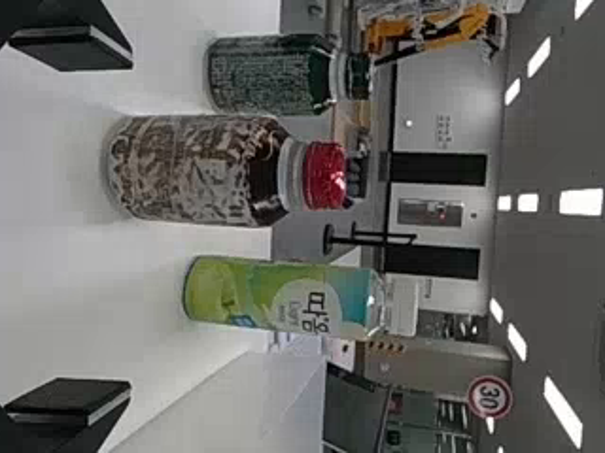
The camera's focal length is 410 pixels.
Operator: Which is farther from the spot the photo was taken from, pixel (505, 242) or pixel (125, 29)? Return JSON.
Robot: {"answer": "pixel (505, 242)"}
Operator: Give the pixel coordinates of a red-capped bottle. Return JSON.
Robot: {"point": [207, 170]}
